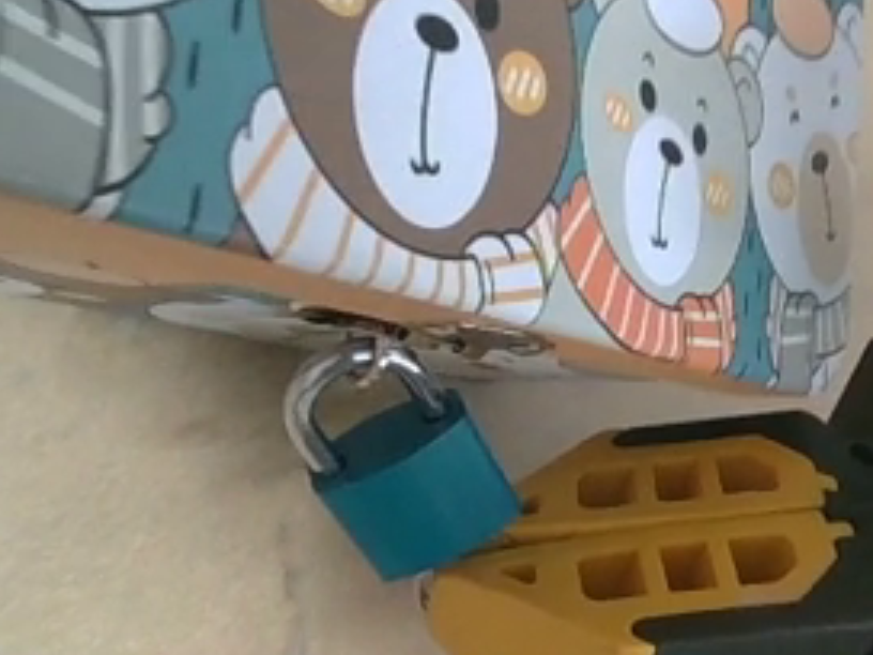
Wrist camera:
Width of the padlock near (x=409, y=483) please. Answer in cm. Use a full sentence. The padlock near (x=409, y=483) is approximately 2.4cm in width.
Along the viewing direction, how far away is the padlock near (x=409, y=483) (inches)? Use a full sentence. In this image, the depth of the padlock near (x=409, y=483) is roughly 7.0in.
